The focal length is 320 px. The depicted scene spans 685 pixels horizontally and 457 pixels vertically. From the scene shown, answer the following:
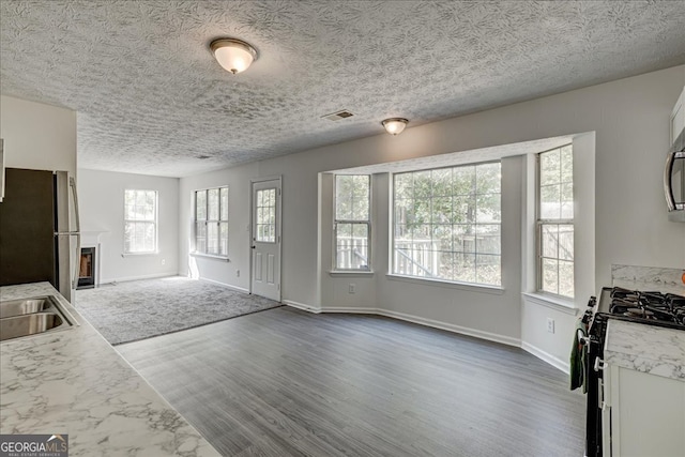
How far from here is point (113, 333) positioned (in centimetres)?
387

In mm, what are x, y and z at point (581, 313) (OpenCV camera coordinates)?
(2071, 732, 2789)

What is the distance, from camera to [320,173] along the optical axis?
4898mm

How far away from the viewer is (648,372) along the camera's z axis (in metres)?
1.17

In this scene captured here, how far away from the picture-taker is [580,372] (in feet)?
6.15

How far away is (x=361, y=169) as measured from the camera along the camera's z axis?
462cm

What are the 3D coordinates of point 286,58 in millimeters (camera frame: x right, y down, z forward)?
(-392, -1188, 2248)

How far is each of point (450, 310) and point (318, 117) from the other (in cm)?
283

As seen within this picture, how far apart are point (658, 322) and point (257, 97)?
10.4ft

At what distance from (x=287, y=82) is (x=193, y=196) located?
6023 mm

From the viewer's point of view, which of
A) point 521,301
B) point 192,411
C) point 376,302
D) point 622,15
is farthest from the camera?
point 376,302

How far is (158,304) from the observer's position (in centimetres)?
526

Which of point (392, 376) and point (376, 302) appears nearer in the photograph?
point (392, 376)

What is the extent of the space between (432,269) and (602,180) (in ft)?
7.14

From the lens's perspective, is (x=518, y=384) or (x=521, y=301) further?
(x=521, y=301)

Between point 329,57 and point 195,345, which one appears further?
point 195,345

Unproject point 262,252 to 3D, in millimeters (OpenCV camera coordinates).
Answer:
(-1456, 430, 5883)

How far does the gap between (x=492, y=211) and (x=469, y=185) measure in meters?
0.44

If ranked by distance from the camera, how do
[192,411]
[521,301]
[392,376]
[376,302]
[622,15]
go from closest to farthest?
[622,15], [192,411], [392,376], [521,301], [376,302]

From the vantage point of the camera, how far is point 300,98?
3.00 metres

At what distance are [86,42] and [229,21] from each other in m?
1.00

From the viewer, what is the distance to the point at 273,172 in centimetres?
565

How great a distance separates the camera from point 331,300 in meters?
4.93
